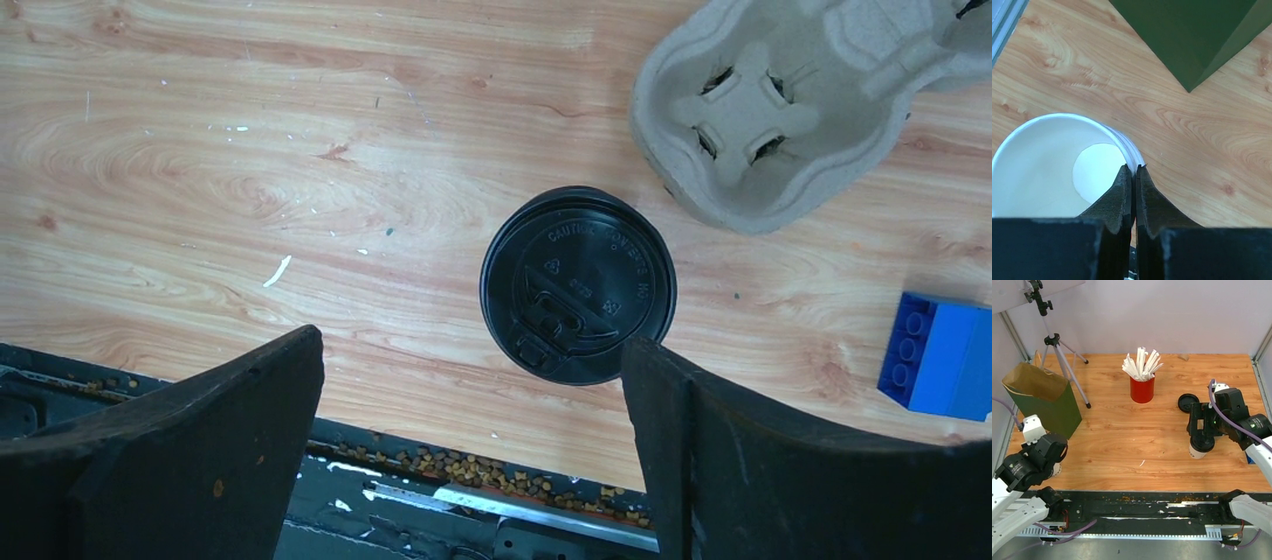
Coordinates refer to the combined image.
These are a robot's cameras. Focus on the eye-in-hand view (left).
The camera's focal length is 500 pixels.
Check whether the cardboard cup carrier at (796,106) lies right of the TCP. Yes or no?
Yes

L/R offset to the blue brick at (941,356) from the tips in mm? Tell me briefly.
255 mm to the right or so.

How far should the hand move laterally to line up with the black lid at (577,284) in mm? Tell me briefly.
That's 44 mm to the right.

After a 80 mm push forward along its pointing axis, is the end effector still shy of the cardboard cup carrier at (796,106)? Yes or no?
Yes

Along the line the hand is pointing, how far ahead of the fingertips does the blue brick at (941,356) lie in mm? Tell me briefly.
The blue brick at (941,356) is 61 mm ahead.

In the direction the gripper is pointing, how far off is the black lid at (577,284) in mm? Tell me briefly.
56 mm forward.

